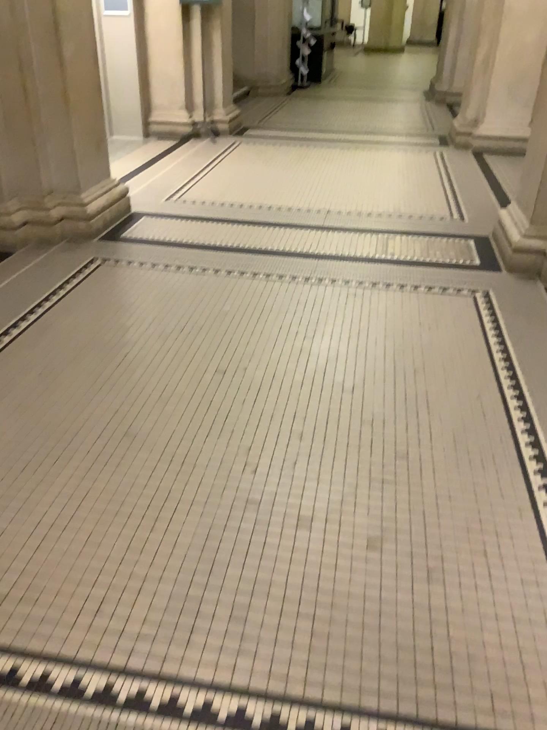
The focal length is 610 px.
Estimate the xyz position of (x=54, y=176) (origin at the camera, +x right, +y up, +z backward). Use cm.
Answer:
(-146, 120, -404)

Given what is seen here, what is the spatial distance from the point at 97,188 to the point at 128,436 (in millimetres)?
2621

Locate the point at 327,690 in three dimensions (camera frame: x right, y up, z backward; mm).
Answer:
(131, -786, -1430)

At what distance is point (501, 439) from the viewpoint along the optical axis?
7.63ft

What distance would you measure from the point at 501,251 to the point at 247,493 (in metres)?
2.79

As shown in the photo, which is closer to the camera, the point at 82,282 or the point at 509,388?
the point at 509,388

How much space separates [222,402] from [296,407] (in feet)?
1.00

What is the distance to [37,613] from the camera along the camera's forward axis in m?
1.61

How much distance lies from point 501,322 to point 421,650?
208 centimetres

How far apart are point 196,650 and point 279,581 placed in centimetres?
30

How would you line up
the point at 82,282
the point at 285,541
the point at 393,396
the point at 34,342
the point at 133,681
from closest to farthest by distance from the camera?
1. the point at 133,681
2. the point at 285,541
3. the point at 393,396
4. the point at 34,342
5. the point at 82,282

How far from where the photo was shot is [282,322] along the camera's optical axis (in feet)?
10.3

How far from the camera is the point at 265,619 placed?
1.61 meters

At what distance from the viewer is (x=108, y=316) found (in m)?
3.16

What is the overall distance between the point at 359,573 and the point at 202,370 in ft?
4.09

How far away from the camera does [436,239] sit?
14.2 feet

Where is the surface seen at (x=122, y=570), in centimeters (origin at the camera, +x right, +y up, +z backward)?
(-43, -61, -173)

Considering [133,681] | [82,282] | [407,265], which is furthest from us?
[407,265]

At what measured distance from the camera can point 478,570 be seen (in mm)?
1765

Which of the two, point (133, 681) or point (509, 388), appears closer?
point (133, 681)

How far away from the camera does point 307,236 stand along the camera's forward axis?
4.36 meters

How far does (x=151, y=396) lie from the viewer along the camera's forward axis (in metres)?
2.51

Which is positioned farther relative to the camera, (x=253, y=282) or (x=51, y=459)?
(x=253, y=282)
